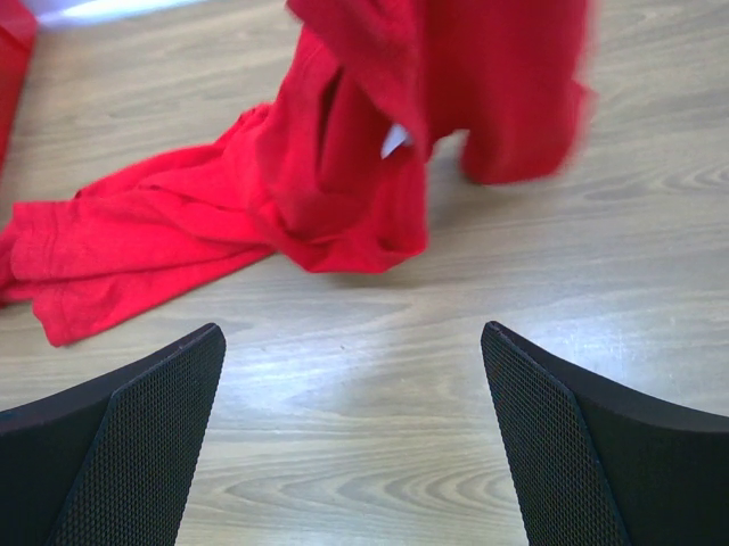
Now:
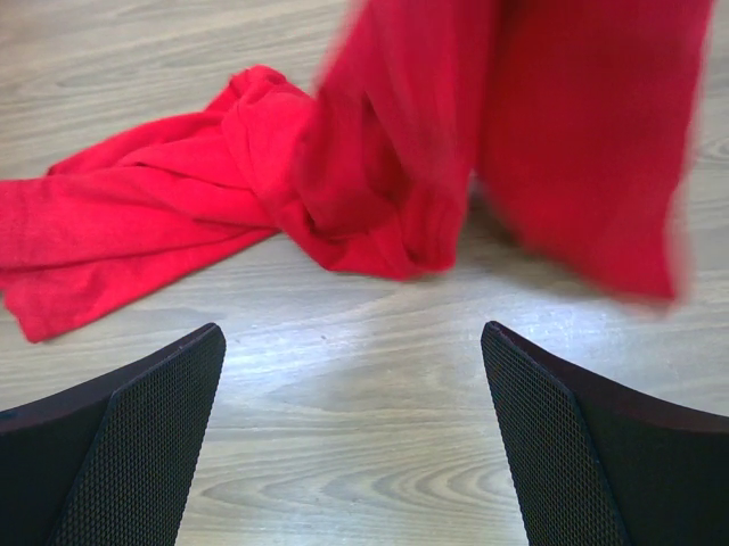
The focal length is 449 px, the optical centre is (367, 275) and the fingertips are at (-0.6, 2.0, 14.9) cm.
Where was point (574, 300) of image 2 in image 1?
[578, 316]
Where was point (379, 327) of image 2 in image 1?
[395, 338]
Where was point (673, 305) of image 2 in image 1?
[676, 322]
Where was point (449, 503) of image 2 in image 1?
[457, 507]
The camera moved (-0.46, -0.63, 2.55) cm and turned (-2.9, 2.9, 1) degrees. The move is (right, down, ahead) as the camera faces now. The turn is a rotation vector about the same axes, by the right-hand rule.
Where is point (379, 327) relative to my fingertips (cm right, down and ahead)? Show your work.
Match in image 1: (395, 338)
Lens distortion: small
With the camera's turn undone = (395, 338) rotated by (2.9, -2.9, -1) degrees = (373, 315)
Parallax in y = 315 − 327 = -12 px
Pixels from centre = 315 − 275 = 40 px
Depth = (focal length × move down − pixels from centre × move ahead) / parallax = (449 × (-0.63) − 40 × 2.55) / (-12) = (-282.87 − 102) / (-12) = -384.87 / (-12) = 32.1 cm
Right of the camera = (x − centre x) × depth / focal length = (379 − 367) × 32.1 / 449 = 0.9 cm
Down from the camera = (y − centre y) × depth / focal length = (327 − 275) × 32.1 / 449 = 3.7 cm
From the fingertips = (right, down, depth) − fingertips = (0.9, 3.7, 32.1) − (-0.6, 2.0, 14.9) = (1.5, 1.7, 17.2) cm
Between the fingers? no
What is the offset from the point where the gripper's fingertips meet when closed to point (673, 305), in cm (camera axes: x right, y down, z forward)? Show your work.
Match in image 1: (676, 322)
Lens distortion: small
With the camera's turn undone = (676, 322) rotated by (2.9, -2.9, -1) degrees = (643, 293)
Parallax in x = 643 − 673 = -30 px
Pixels from centre = 643 − 367 = 276 px
Depth = (focal length × move right − pixels from centre × move ahead) / parallax = (449 × (-0.46) − 276 × 2.55) / (-30) = (-206.54 − 703.8) / (-30) = -910.34 / (-30) = 30.3 cm
Right of the camera ≈ 20.9 cm
Down from the camera ≈ 2.1 cm
From the fingertips = (right, down, depth) − fingertips = (20.9, 2.1, 30.3) − (-0.6, 2.0, 14.9) = (21.5, 0.1, 15.4) cm
Between the fingers? no
